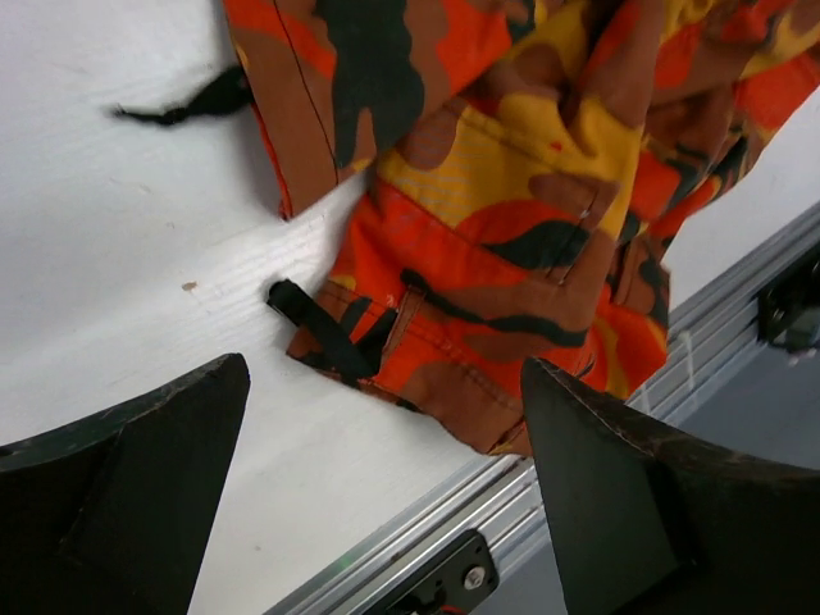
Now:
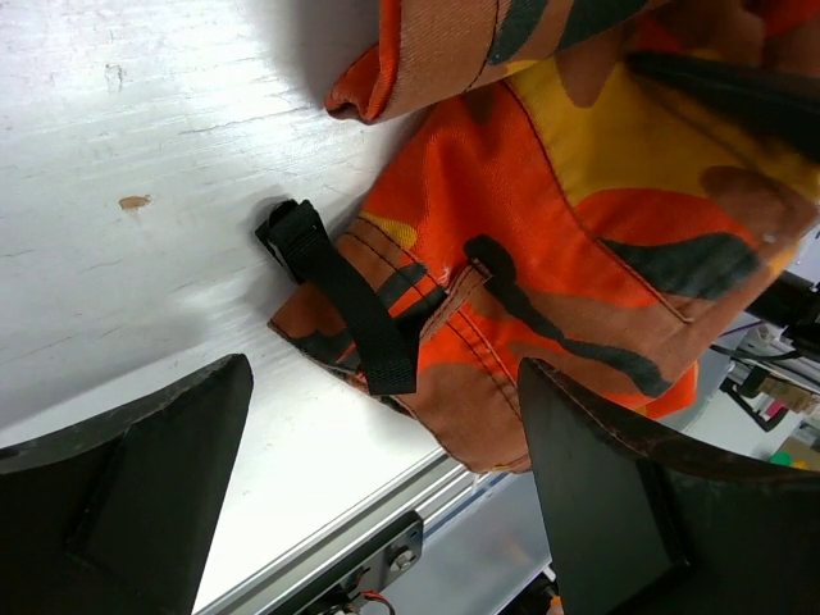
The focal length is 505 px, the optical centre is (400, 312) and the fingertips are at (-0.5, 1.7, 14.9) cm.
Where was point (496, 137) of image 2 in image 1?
[382, 208]
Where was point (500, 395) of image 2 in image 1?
[469, 378]
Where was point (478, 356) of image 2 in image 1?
[446, 352]
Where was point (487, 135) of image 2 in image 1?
[378, 209]
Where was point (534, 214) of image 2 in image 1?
[425, 244]
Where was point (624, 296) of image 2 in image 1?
[501, 278]
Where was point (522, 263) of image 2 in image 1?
[429, 277]
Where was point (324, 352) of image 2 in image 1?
[320, 363]
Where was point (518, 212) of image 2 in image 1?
[412, 246]
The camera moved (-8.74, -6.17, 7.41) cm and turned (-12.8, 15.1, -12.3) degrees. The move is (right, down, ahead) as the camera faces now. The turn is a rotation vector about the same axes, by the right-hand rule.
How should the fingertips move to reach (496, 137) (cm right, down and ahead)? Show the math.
Match in image 1: (382, 208)
Lens distortion: small
Corrected for the turn = (382, 208) rotated by (12.8, -15.1, 12.3) degrees = (277, 59)
Parallax in x = 277 - 496 = -219 px
Pixels from centre = 277 - 400 = -123 px
Depth = (focal length * move right - pixels from centre * move ahead) / parallax = (505 * (-8.74) - (-123) * 7.41) / (-219) = (-4413.7 - (-911.43)) / (-219) = -3502.27 / (-219) = 16.0 cm
Right of the camera = (x - centre x) * depth / focal length = (496 - 400) * 16.0 / 505 = 3.0 cm
Down from the camera = (y - centre y) * depth / focal length = (137 - 312) * 16.0 / 505 = -5.5 cm
Offset = (right, down, depth) - fingertips = (3.0, -5.5, 16.0) - (-0.5, 1.7, 14.9) = (3.5, -7.2, 1.1) cm
Between the fingers? no
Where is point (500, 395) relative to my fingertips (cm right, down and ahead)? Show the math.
Match in image 1: (469, 378)
Lens distortion: small
Corrected for the turn = (469, 378) rotated by (12.8, -15.1, 12.3) degrees = (332, 264)
Parallax in x = 332 - 500 = -168 px
Pixels from centre = 332 - 400 = -68 px
Depth = (focal length * move right - pixels from centre * move ahead) / parallax = (505 * (-8.74) - (-68) * 7.41) / (-168) = (-4413.7 - (-503.88)) / (-168) = -3909.82 / (-168) = 23.3 cm
Right of the camera = (x - centre x) * depth / focal length = (500 - 400) * 23.3 / 505 = 4.6 cm
Down from the camera = (y - centre y) * depth / focal length = (395 - 312) * 23.3 / 505 = 3.8 cm
Offset = (right, down, depth) - fingertips = (4.6, 3.8, 23.3) - (-0.5, 1.7, 14.9) = (5.1, 2.1, 8.4) cm
Between the fingers? no
